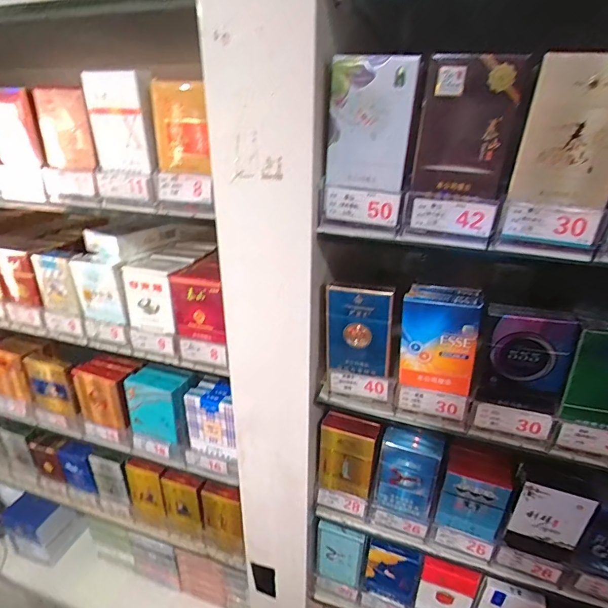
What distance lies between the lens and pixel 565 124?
9.39 inches

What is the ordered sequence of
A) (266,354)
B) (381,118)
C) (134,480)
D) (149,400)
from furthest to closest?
(134,480)
(149,400)
(266,354)
(381,118)

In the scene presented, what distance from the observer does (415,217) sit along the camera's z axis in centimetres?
28.3

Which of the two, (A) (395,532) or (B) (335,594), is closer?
(A) (395,532)

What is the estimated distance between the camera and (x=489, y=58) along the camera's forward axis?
23.3cm

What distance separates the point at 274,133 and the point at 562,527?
1.358 ft

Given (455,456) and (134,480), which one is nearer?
(455,456)

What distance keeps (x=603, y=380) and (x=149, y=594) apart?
898 mm

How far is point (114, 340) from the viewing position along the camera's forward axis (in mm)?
445

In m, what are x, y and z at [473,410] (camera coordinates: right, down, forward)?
(0.139, 0.087, 0.330)

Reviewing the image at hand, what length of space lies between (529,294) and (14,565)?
3.632 ft

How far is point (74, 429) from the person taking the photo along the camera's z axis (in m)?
0.548

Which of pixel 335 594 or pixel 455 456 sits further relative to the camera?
pixel 335 594

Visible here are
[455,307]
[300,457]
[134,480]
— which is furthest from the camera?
[134,480]

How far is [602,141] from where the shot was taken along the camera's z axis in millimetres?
237

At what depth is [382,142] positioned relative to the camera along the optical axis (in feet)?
0.901

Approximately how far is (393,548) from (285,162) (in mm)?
425

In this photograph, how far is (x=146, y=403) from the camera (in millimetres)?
493

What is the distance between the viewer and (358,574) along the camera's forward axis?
0.498 m

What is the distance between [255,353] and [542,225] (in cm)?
24.8

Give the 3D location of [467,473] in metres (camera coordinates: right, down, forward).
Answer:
(0.154, 0.159, 0.379)

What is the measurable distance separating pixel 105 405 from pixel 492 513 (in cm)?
45.7

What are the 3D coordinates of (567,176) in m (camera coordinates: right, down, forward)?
(0.163, -0.079, 0.251)
